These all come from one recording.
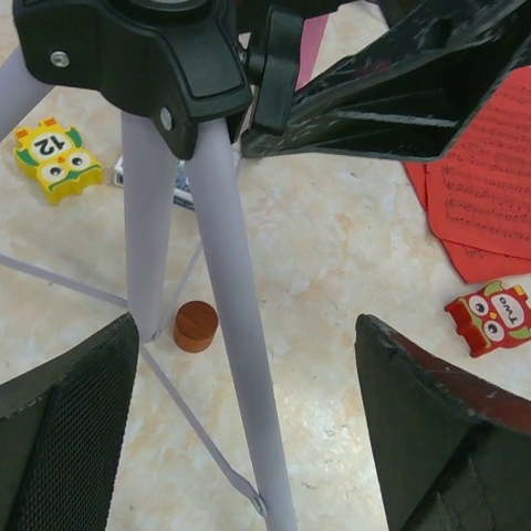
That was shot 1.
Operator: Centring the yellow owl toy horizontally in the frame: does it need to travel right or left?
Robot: right
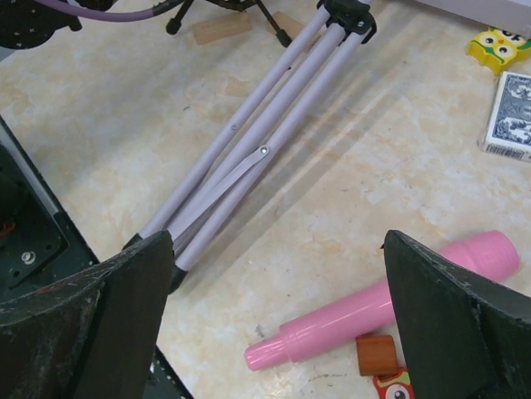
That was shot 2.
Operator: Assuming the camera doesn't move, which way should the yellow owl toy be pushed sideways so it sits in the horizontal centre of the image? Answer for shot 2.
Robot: left
